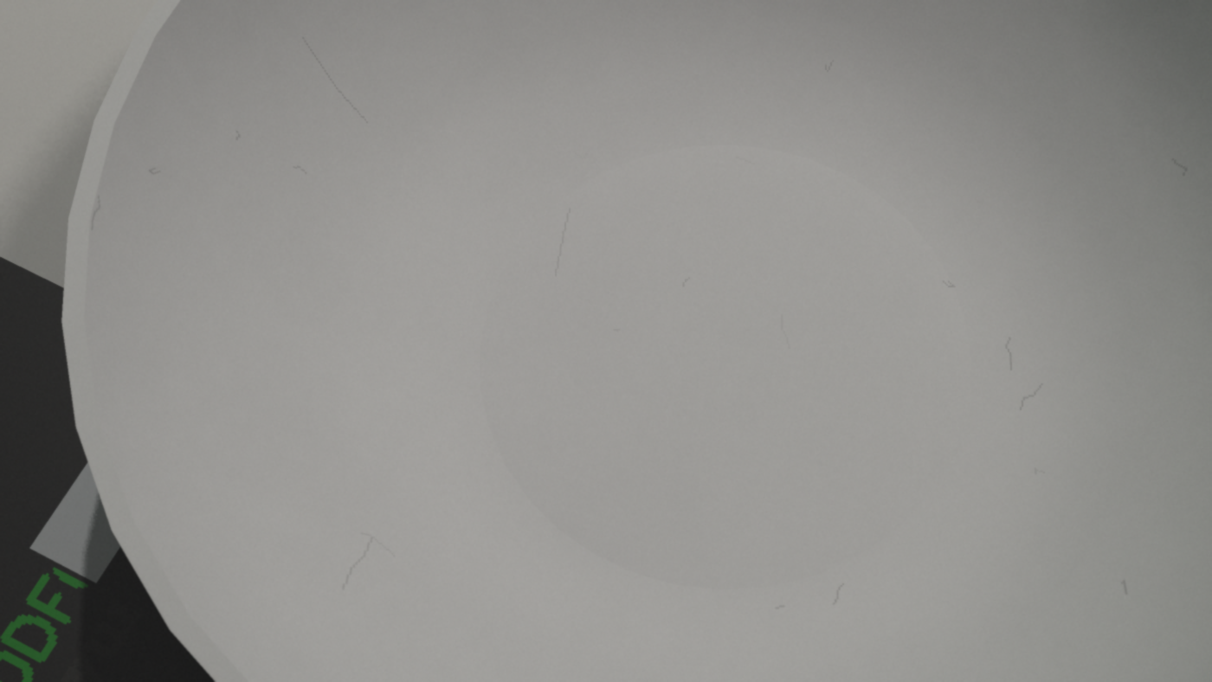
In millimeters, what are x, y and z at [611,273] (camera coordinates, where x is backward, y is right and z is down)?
(-341, 1, -10)

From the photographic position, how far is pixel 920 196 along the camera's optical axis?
345 millimetres

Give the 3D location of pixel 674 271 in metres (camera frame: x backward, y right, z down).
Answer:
(-0.341, 0.011, -0.011)

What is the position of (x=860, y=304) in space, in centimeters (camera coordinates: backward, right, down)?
(-33.7, 3.9, -0.6)

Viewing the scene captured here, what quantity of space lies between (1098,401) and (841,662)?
5.6 centimetres

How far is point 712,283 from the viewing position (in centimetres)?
33.9

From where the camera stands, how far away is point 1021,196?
1.120 feet

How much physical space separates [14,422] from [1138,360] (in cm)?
17.2

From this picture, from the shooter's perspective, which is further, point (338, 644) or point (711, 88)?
point (711, 88)

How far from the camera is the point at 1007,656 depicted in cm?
30.3

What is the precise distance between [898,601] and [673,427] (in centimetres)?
4.3

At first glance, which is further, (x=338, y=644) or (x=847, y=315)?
(x=847, y=315)

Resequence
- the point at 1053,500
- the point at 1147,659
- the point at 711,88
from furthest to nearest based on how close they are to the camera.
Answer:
1. the point at 711,88
2. the point at 1053,500
3. the point at 1147,659

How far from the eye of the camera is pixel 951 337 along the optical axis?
334mm

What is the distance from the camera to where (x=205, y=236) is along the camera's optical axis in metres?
0.321

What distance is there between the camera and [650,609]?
316mm

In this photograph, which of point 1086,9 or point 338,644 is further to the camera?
point 1086,9

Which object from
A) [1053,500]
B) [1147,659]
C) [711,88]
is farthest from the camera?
[711,88]

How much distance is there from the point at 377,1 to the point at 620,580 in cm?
9.9

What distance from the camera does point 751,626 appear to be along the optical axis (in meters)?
0.315

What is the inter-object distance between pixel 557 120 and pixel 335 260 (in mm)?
45

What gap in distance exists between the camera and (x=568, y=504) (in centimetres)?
32.4

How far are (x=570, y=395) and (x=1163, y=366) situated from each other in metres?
0.088
